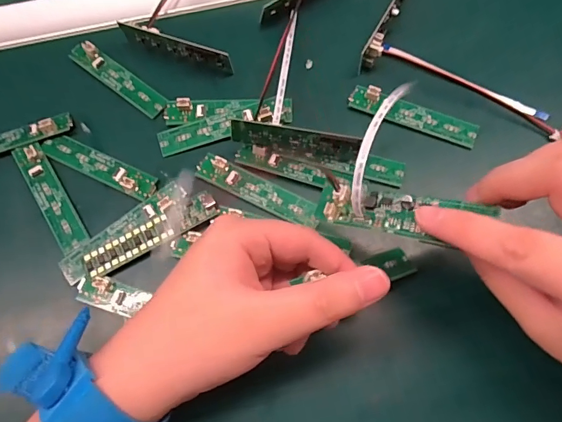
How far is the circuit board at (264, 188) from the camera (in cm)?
25.8
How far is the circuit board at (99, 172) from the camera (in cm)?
26.7
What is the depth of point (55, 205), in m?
0.260
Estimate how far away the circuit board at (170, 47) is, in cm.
28.8
